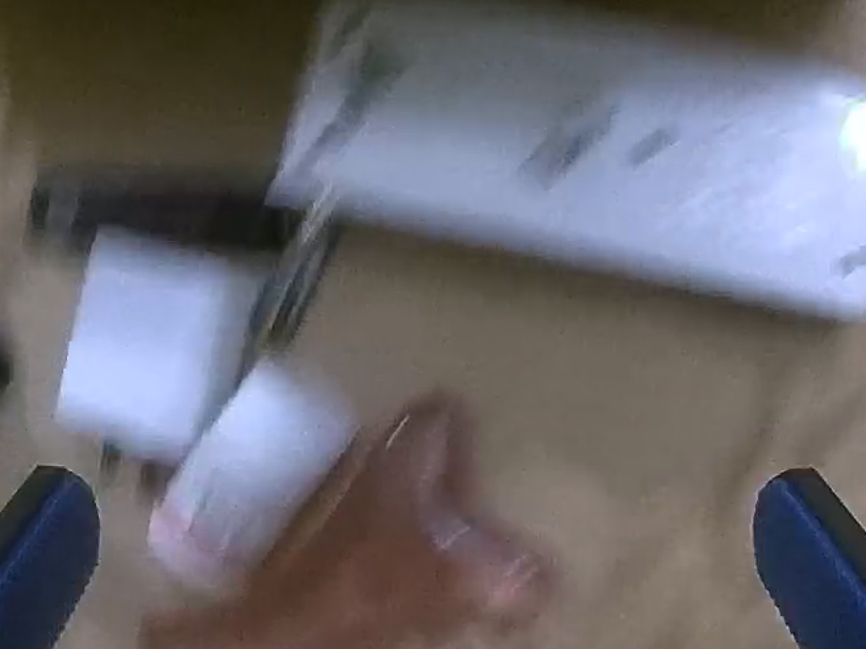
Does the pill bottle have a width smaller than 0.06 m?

yes

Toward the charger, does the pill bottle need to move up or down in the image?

up

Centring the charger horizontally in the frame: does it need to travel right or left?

right

